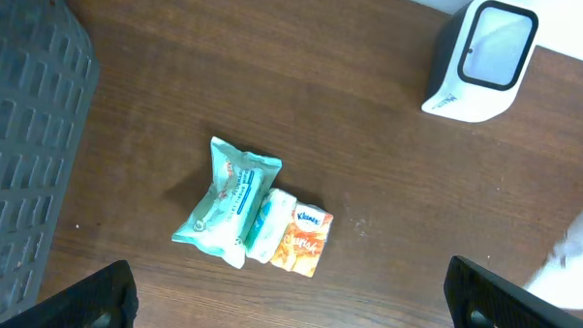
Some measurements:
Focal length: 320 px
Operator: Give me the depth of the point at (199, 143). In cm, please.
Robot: 36.8 cm
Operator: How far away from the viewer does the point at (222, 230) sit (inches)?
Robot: 12.6 in
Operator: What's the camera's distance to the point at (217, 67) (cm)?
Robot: 37.7 cm
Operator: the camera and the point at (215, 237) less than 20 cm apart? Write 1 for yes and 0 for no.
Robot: 0
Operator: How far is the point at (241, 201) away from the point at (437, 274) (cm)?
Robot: 26.7 cm
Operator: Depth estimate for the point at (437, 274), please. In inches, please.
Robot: 15.6 in
